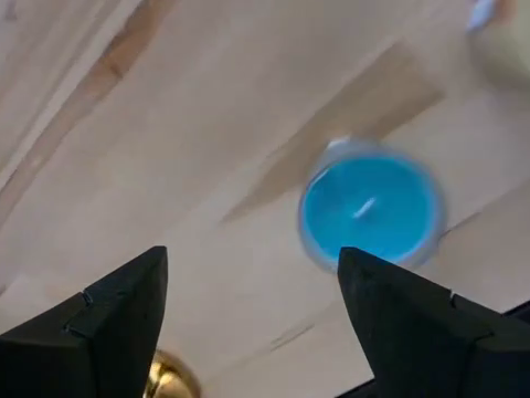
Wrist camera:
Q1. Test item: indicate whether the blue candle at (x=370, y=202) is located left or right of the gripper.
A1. right

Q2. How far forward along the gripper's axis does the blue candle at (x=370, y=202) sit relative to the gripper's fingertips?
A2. approx. 32mm

